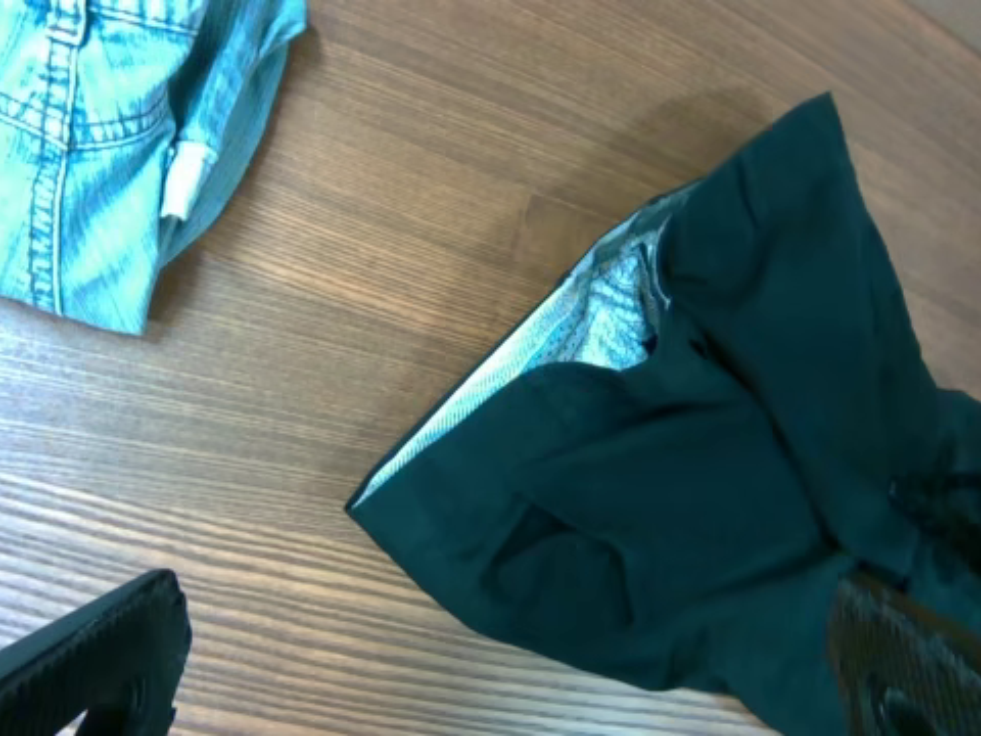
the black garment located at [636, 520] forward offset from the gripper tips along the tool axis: 23.8 centimeters
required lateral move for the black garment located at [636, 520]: right
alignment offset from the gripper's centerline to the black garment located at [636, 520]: right 7.3 centimeters, down 17.7 centimeters
